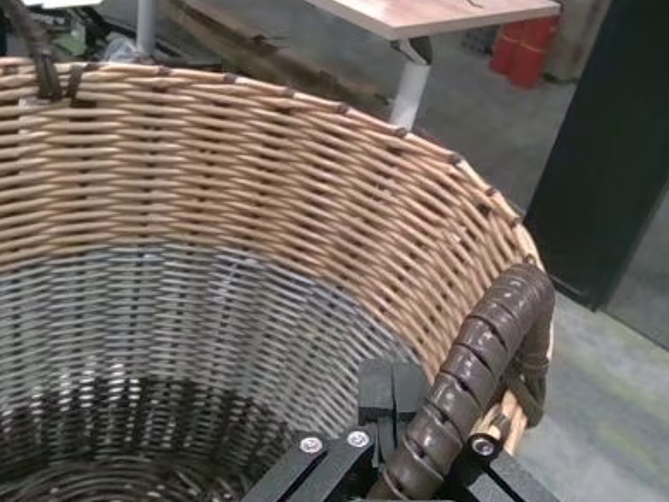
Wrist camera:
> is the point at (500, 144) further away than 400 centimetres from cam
No
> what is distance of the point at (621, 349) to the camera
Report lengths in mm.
Somewhere near 1753 millimetres.
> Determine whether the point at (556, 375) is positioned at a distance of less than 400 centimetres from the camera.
Yes
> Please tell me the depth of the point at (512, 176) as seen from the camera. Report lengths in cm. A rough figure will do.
I'd say 208 centimetres.
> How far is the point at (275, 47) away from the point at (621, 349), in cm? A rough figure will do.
Roughly 162 centimetres in a straight line.
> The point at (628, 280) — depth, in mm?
Close to 1827 millimetres.
